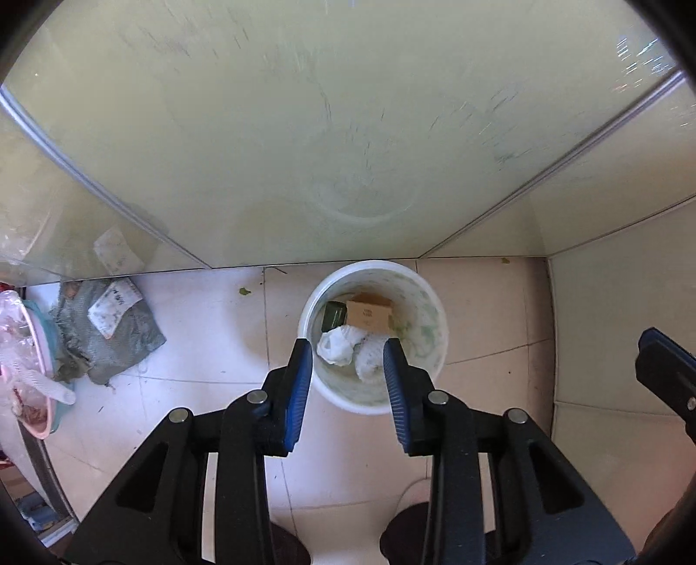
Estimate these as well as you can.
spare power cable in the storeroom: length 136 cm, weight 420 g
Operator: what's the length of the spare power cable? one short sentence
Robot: The spare power cable is 136 cm long.
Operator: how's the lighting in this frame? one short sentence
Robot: The scene is well lit, with some glare on the shiny wall panels.
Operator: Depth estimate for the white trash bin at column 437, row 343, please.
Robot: Approximately 0.32 metres.
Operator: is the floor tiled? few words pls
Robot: Yes, it's tiled
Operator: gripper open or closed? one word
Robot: Open
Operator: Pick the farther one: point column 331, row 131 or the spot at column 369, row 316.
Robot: The spot at column 369, row 316.
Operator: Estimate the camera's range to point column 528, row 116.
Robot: Approximately 0.12 metres.
